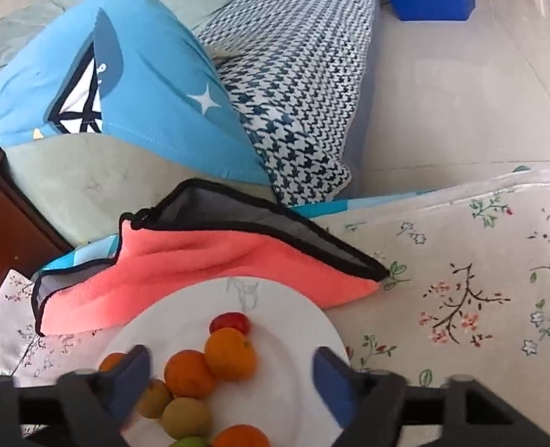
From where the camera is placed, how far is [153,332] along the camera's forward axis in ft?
0.899

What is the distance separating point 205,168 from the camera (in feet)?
1.105

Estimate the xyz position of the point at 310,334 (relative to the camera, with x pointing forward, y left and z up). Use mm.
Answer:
(219, -22, -65)

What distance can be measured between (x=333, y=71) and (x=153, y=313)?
560 millimetres

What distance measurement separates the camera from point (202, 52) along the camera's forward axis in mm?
307

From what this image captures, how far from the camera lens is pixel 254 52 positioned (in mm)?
524

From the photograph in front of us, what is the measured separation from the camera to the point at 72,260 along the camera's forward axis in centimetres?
42.9

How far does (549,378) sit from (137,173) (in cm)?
37.2

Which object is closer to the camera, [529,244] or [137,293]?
[529,244]

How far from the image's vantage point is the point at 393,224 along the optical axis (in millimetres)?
274

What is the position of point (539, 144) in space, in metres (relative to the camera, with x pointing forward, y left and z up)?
(0.701, -0.599, 0.191)

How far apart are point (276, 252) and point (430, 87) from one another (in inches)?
38.50

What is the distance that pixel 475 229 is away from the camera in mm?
240

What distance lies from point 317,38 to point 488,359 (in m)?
0.611

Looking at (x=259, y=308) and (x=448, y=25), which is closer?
(x=259, y=308)

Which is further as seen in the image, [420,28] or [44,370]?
[420,28]

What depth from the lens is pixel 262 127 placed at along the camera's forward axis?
38.2 centimetres

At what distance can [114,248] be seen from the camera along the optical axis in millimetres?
423

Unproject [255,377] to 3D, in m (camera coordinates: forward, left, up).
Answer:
(0.220, 0.011, -0.093)

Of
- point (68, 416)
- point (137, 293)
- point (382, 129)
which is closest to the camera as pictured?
point (68, 416)

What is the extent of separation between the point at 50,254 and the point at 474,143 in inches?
34.13

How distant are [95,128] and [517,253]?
0.355 m

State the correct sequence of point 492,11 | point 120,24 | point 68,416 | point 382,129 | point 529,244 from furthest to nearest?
point 492,11, point 382,129, point 120,24, point 529,244, point 68,416
